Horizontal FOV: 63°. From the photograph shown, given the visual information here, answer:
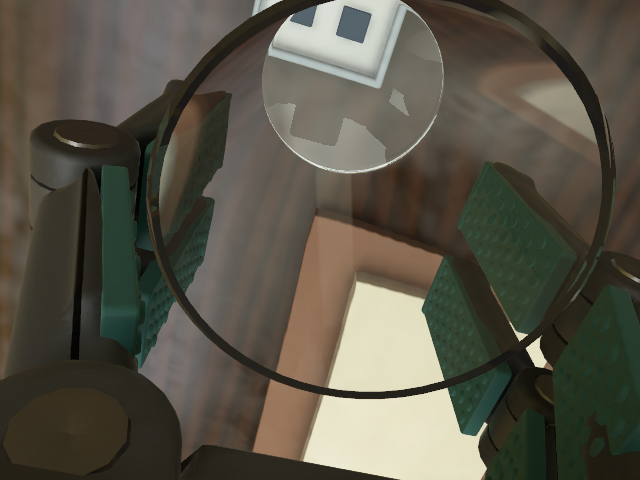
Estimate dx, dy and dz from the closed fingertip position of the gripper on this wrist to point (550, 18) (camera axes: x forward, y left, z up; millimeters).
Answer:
(300, -186, 182)

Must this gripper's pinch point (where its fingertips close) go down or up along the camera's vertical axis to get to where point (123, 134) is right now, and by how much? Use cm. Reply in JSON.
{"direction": "up", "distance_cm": 1.7}

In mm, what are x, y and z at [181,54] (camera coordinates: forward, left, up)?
(445, 118, 158)

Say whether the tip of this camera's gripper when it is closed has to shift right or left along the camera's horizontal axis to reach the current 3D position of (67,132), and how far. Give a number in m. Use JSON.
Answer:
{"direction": "left", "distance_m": 0.042}

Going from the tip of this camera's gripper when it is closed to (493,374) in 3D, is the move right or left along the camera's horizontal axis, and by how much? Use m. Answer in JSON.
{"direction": "right", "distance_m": 0.033}

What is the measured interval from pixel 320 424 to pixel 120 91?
1.344ft

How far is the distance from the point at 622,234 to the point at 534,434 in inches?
19.75

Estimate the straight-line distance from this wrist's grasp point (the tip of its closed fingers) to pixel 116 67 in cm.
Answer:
39.7

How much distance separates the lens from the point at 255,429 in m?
0.65

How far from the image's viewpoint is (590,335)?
0.269 ft

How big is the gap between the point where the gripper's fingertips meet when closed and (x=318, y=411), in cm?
50.0

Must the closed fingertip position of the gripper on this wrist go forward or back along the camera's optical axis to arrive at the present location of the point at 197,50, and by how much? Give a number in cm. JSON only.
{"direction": "forward", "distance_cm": 31.4}

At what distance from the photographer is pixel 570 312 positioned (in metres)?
0.10

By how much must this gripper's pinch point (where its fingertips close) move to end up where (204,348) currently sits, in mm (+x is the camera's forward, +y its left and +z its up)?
(464, 135, -124)

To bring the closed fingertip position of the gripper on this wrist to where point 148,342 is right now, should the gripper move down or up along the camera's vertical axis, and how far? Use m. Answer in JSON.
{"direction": "down", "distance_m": 0.022}

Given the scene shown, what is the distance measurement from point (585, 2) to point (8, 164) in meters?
0.53

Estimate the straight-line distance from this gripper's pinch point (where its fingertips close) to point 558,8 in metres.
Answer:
0.40

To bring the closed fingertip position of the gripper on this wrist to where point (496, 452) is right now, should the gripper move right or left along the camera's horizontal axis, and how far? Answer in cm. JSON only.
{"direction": "right", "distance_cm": 3.3}

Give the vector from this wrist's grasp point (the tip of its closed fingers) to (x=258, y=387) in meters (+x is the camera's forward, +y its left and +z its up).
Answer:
(0.490, 0.077, -0.176)

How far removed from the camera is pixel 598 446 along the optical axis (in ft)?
0.21
